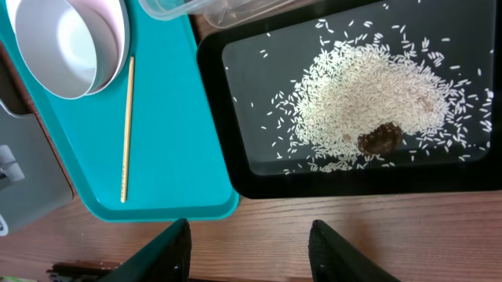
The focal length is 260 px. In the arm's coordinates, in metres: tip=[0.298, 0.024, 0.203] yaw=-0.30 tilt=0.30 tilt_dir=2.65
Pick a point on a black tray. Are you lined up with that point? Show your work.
Black tray: pixel (466, 176)
Where the gripper would land: (304, 106)
Error right in the picture ≈ 0.160 m
Error up in the picture ≈ -0.054 m
Picture right, in the arm's axes = (cos(yaw), sin(yaw)) = (cos(-0.30), sin(-0.30)) = (0.955, -0.296)
Picture up, in the arm's axes = (-sin(yaw), cos(yaw)) = (0.296, 0.955)
Move = error right × picture right + error up × picture up = 0.160 × (0.955, -0.296) + (-0.054) × (0.296, 0.955) = (0.137, -0.099) m
Goal = tip + move = (0.298, 0.024) + (0.137, -0.099) = (0.435, -0.075) m
Length of the move = √(0.137² + (-0.099)²) = 0.169 m
Lined up (within 0.02 m)? 0.169 ≥ 0.02, so no
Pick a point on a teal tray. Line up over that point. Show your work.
Teal tray: pixel (180, 187)
Where the gripper would land: (304, 106)
Error right in the picture ≈ -0.169 m
Error up in the picture ≈ -0.136 m
Picture right, in the arm's axes = (cos(yaw), sin(yaw)) = (cos(-0.30), sin(-0.30)) = (0.955, -0.296)
Picture up, in the arm's axes = (-sin(yaw), cos(yaw)) = (0.296, 0.955)
Move = error right × picture right + error up × picture up = -0.169 × (0.955, -0.296) + (-0.136) × (0.296, 0.955) = (-0.202, -0.080) m
Goal = tip + move = (0.298, 0.024) + (-0.202, -0.080) = (0.096, -0.056) m
Length of the move = √((-0.202)² + (-0.080)²) = 0.217 m
Lined up before moving (within 0.02 m)? 0.217 ≥ 0.02, so no
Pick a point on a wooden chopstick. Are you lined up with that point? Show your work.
Wooden chopstick: pixel (131, 63)
Where the gripper would land: (304, 106)
Error right in the picture ≈ -0.222 m
Error up in the picture ≈ 0.039 m
Picture right, in the arm's axes = (cos(yaw), sin(yaw)) = (cos(-0.30), sin(-0.30)) = (0.955, -0.296)
Picture up, in the arm's axes = (-sin(yaw), cos(yaw)) = (0.296, 0.955)
Move = error right × picture right + error up × picture up = -0.222 × (0.955, -0.296) + 0.039 × (0.296, 0.955) = (-0.200, 0.103) m
Goal = tip + move = (0.298, 0.024) + (-0.200, 0.103) = (0.098, 0.127) m
Length of the move = √((-0.200)² + 0.103²) = 0.225 m
Lined up (within 0.02 m)? 0.225 ≥ 0.02, so no
